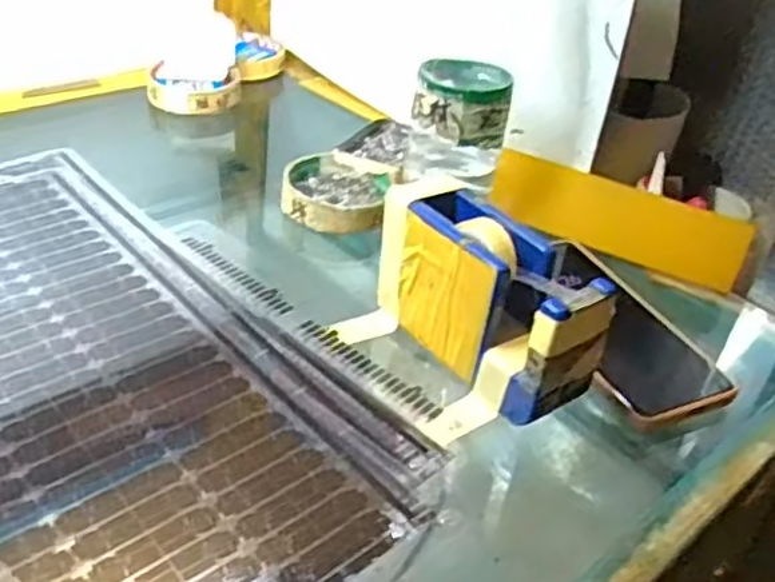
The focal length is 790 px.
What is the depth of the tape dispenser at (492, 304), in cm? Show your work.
Opposite edges: (408, 215), (597, 368)
Physical size ≈ 13.4 cm
Apparent size = √((597 − 408)² + (368 − 215)²) = 243 px
Depth = focal length × physical size ÷ apparent size = 790 × 13.4 ÷ 243 = 43.6 cm
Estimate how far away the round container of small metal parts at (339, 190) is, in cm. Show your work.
Opposite edges: (280, 191), (386, 191)
Physical size ≈ 7.9 cm
Apparent size = 386 − 280 = 106 px
Depth = focal length × physical size ÷ apparent size = 790 × 7.9 ÷ 106 = 58.9 cm
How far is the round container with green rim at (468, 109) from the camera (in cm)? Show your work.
Opposite edges: (414, 94), (509, 111)
Physical size ≈ 6.6 cm
Apparent size = √((509 − 414)² + (111 − 94)²) = 97 px
Depth = focal length × physical size ÷ apparent size = 790 × 6.6 ÷ 97 = 53.8 cm
